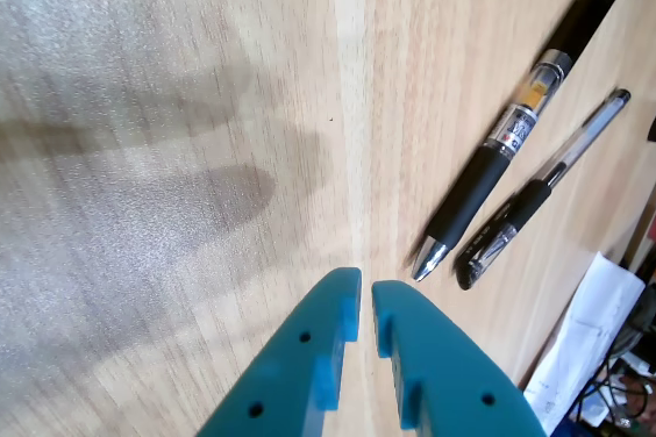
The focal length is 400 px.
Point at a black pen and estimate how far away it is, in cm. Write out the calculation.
Location: (486, 166)
Edge pixels: (511, 104), (536, 120)
Size in pixels = sqrt((536 - 511)**2 + (120 - 104)**2) = 30 px
Real size ~ 1.6 cm
Depth = focal length * real size / size in pixels = 400 * 1.6 / 30 = 21.3 cm
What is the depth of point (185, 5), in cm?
10.0
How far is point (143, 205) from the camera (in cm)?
11.4
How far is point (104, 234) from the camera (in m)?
0.111
